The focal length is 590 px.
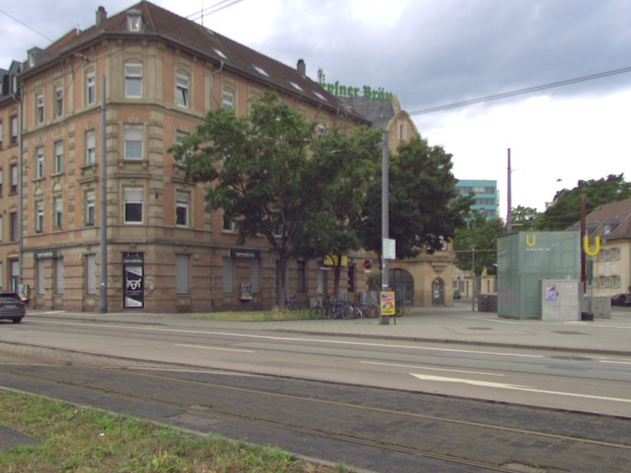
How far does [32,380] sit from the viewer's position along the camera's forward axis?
939 centimetres

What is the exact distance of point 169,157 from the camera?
3436 cm

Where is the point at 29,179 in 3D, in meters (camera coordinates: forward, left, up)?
(38.62, 19.22, 3.71)

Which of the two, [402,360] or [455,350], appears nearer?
[402,360]

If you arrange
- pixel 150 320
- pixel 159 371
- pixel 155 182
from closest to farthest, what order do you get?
pixel 159 371 → pixel 150 320 → pixel 155 182

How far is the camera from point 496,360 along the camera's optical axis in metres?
13.4

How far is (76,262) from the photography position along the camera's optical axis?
3450cm

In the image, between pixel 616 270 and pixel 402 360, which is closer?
pixel 402 360

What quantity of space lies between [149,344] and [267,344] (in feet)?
11.2

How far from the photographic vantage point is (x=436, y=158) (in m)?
40.5

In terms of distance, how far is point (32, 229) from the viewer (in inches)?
1492

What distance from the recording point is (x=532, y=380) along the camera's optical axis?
1018cm

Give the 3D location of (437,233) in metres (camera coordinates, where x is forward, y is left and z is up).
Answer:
(42.62, -8.55, 0.17)

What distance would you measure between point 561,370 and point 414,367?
269 cm

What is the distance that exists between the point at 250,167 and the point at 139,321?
9.24 meters

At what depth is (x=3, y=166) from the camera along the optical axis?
40.8 meters

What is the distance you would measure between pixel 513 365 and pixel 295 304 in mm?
26122

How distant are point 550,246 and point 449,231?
1321cm

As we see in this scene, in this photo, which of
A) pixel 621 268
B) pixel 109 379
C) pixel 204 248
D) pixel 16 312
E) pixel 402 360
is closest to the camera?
pixel 109 379

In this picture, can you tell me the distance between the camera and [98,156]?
33.6 m

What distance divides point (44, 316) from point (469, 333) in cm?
2384

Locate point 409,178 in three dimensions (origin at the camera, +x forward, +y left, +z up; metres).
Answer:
(38.73, -5.91, 3.56)

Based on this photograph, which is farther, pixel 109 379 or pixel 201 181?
pixel 201 181
